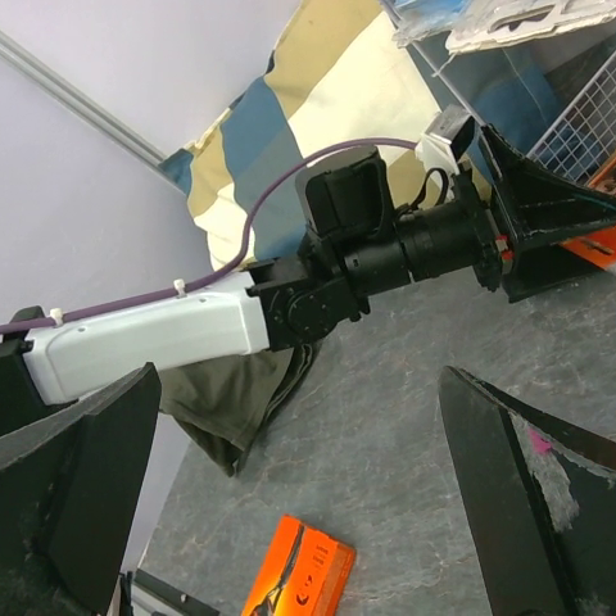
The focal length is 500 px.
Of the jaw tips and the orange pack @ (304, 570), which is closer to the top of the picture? The jaw tips.
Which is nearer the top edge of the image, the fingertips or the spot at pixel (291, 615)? The fingertips.
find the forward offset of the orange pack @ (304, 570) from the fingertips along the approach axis About 37 millimeters.
